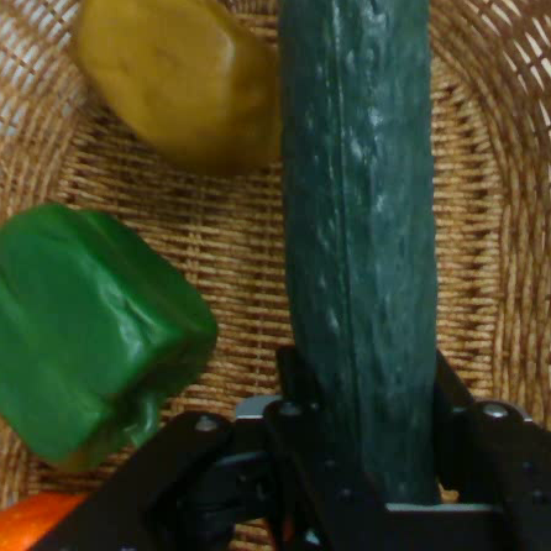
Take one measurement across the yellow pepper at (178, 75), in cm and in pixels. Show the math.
Physical span ≈ 5.2 cm
Endpoints: (130, 128), (233, 15)
Span in pixels = √((233 − 130)² + (128 − 15)²) = 153 px
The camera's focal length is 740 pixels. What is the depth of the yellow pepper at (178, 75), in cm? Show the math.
Depth = focal length × physical span / span in pixels = 740 × 5.2 / 153 = 25.2 cm
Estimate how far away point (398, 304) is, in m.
0.147
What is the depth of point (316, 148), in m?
0.149
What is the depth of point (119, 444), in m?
0.250
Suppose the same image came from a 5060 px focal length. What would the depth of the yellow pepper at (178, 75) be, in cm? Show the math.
Depth = focal length × physical span / span in pixels = 5060 × 5.2 / 153 = 172.0 cm
